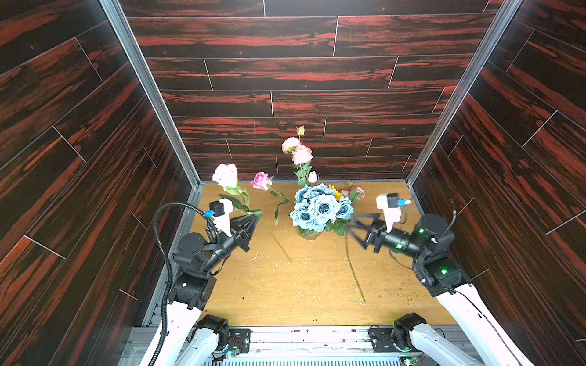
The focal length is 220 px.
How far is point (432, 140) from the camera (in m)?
1.027
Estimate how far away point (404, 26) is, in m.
0.714
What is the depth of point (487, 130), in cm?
76.3
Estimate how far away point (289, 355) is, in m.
0.730
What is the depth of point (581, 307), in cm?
52.2
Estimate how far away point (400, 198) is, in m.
0.544
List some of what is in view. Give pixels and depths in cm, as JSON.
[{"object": "pale pink flower stem", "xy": [355, 194], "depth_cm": 108.6}]
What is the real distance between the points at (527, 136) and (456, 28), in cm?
41.4
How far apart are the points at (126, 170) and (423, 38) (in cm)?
107.8
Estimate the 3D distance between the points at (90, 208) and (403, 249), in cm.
83.4
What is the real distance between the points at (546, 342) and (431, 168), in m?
0.726
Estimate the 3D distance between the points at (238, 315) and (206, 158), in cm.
75.2
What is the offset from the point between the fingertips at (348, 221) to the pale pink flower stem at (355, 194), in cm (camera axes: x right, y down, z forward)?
15.2, -9.4, 46.5
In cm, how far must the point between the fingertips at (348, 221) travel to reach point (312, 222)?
10.4
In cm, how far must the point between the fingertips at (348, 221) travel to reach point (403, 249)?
15.2
